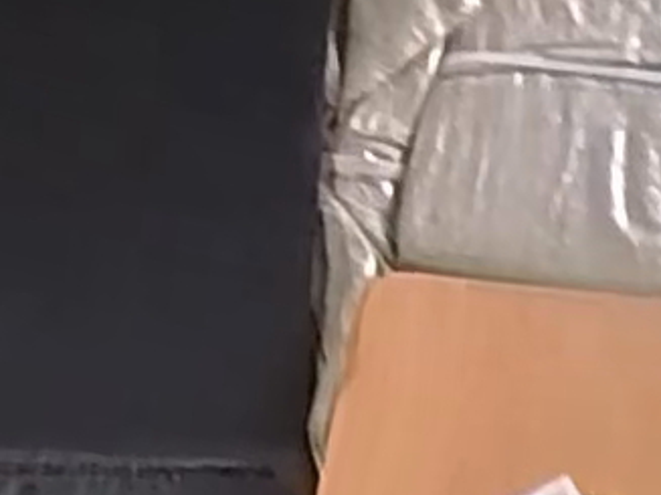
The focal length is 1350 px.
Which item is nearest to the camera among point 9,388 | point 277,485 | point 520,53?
point 277,485

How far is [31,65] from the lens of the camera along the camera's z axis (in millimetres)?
960

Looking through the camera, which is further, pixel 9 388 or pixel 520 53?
pixel 520 53

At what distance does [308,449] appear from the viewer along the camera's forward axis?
809mm

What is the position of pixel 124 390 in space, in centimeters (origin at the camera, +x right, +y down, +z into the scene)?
(-13.4, 9.4, 89.8)

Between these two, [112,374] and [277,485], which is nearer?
[277,485]

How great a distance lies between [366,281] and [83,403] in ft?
0.668

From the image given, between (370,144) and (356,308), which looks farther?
(370,144)

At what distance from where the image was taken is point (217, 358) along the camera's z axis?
2.928ft

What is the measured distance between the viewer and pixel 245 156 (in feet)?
3.058

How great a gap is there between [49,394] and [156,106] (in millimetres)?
210

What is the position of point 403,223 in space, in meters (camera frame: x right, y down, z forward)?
(0.049, -0.016, 0.895)

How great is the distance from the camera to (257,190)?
926 mm

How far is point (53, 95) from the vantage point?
95.2cm

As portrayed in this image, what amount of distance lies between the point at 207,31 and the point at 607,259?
322mm

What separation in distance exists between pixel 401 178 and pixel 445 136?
4.3 cm

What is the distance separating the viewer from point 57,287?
0.913m

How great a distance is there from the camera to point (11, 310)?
905 millimetres

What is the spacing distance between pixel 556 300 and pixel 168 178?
0.916ft

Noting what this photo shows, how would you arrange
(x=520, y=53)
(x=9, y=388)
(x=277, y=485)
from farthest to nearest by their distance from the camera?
(x=520, y=53) > (x=9, y=388) > (x=277, y=485)

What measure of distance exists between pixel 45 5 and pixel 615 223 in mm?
433

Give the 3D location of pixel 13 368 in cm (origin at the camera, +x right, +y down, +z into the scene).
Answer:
(-20.7, 7.9, 90.2)

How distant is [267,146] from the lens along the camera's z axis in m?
0.932
